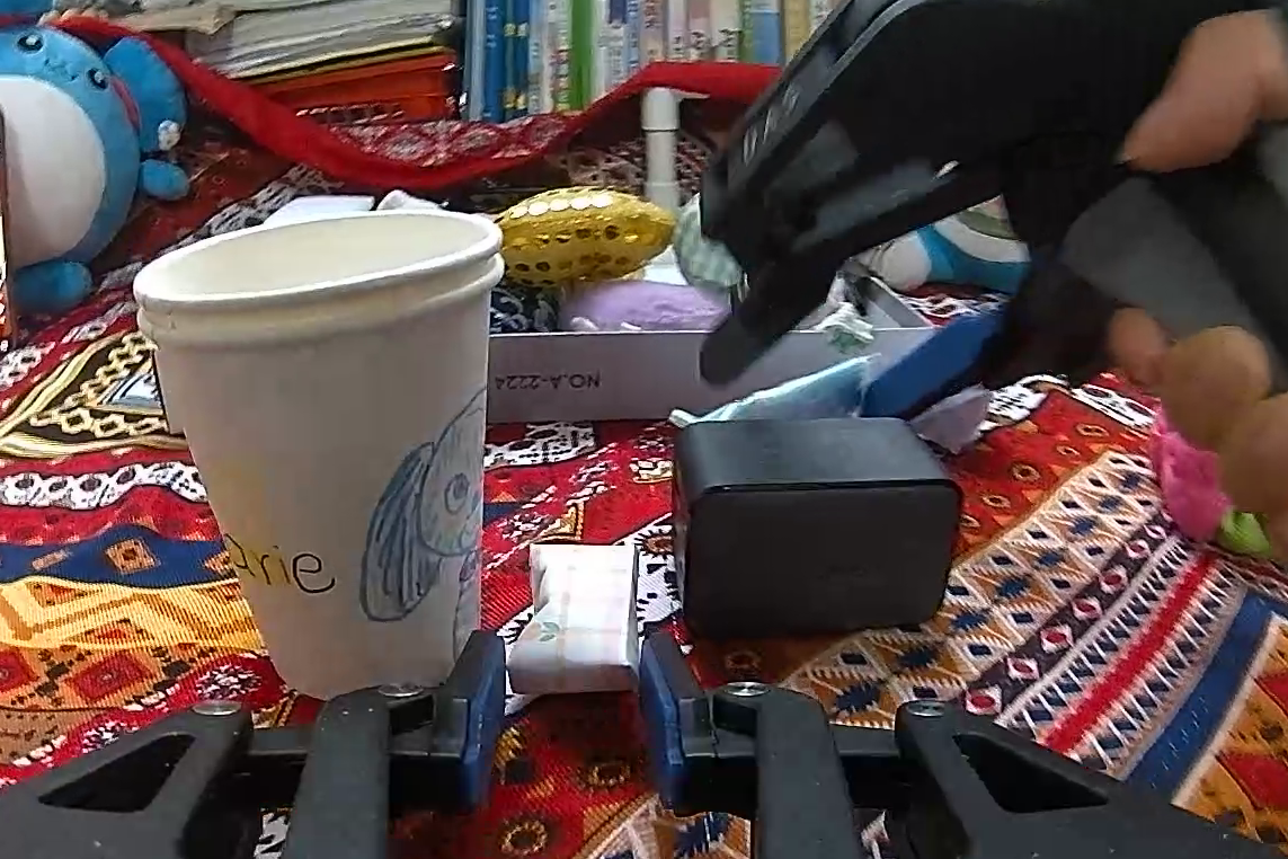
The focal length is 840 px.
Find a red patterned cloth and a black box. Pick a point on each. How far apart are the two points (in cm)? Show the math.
Red patterned cloth: at (19, 594), depth: about 20.1 cm
Black box: at (815, 521), depth: about 18.3 cm
Difference across the image: about 21.6 cm
Depth difference = 20.1 - 18.3 = 1.8 cm
Total distance = sqrt(difference across the image^2 + depth difference^2) = sqrt(21.6^2 + 1.8^2) = 21.7 cm
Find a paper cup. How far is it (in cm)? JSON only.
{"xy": [330, 439], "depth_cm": 14.5}
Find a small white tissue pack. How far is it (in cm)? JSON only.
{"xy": [577, 619], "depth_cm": 15.8}
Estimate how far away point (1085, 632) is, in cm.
18.5
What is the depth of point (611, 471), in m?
0.268
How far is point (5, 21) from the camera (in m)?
0.407
